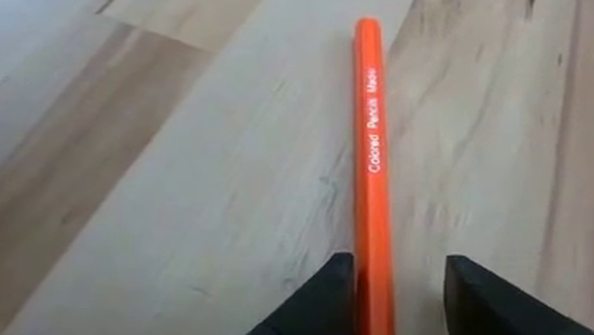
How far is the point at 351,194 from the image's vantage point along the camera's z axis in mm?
92

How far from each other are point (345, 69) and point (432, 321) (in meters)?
0.054

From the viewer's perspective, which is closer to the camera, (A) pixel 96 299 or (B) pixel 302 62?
(A) pixel 96 299

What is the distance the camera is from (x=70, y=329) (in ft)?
0.256

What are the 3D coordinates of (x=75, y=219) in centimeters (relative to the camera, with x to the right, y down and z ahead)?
(-3.6, 0.9, 8.7)

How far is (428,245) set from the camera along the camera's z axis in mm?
86

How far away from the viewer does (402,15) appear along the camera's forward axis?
124 mm

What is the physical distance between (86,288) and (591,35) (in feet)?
0.411

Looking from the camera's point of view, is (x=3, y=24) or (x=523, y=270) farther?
(x=3, y=24)

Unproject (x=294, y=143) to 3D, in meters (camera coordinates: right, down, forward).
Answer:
(0.000, -0.004, 0.095)

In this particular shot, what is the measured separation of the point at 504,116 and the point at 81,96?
86 mm

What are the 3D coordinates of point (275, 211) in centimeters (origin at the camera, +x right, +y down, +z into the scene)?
(-0.3, 0.8, 8.8)

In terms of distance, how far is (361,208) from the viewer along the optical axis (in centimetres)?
8.8

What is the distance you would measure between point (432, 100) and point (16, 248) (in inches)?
3.14

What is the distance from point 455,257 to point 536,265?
0.049 ft

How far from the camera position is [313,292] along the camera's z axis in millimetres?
73

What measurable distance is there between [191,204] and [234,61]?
1.27 inches

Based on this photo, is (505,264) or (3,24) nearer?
(505,264)

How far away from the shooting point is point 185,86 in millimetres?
102

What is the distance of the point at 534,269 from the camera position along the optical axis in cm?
8.8

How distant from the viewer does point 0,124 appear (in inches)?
3.92
